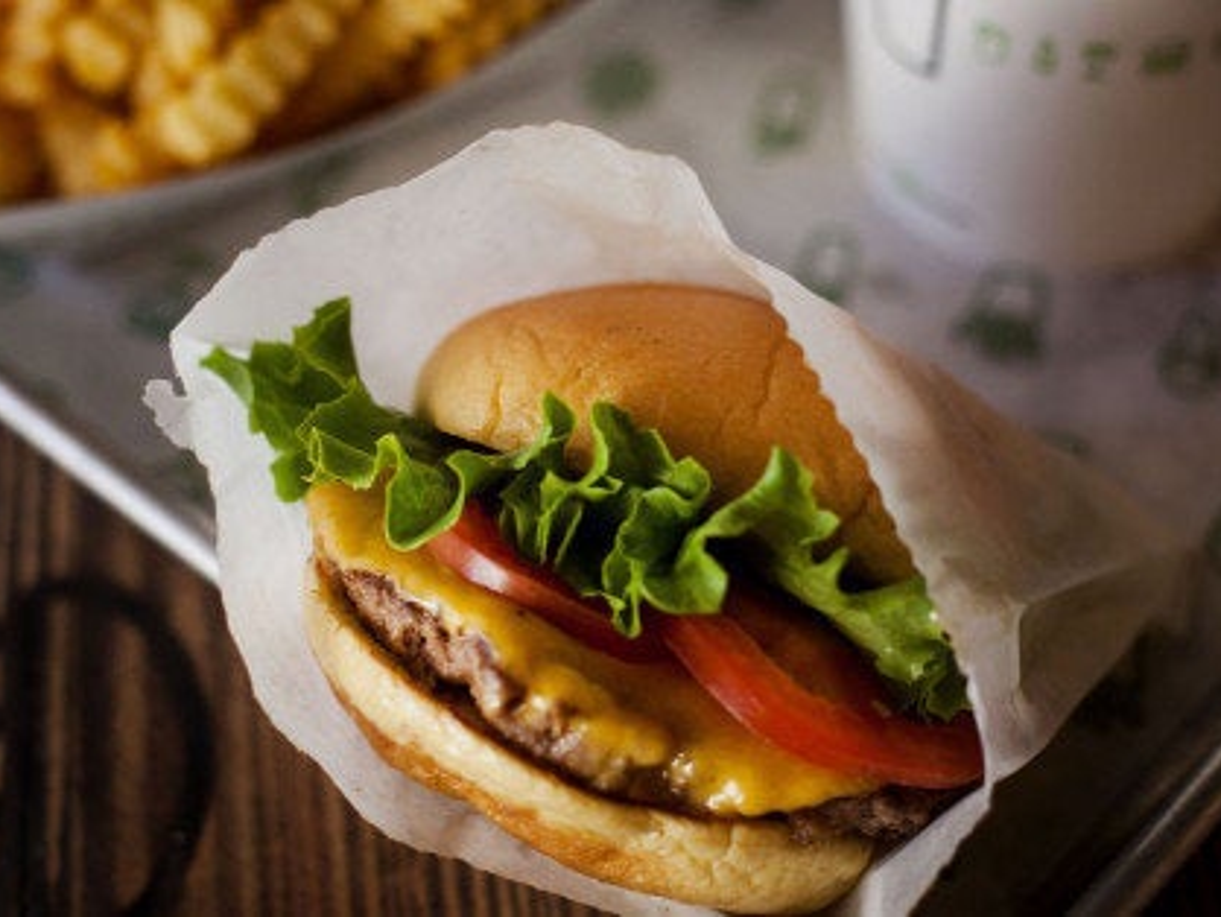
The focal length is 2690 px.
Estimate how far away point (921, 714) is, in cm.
42.2
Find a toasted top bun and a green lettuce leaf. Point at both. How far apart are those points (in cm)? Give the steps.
Toasted top bun: pixel (664, 389), depth ≈ 43.1 cm
Green lettuce leaf: pixel (585, 509), depth ≈ 41.7 cm
Gap across the image ≈ 2.3 cm
Depth gap = 43.1 - 41.7 = 1.4 cm
Distance = sqrt(gap across the image^2 + depth gap^2) = sqrt(2.3^2 + 1.4^2) = 2.7 cm
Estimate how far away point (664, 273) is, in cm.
46.6
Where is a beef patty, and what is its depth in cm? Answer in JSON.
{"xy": [565, 737], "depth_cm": 40.4}
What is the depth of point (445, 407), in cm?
44.7
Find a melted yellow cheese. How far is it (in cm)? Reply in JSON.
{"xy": [588, 678], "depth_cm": 40.7}
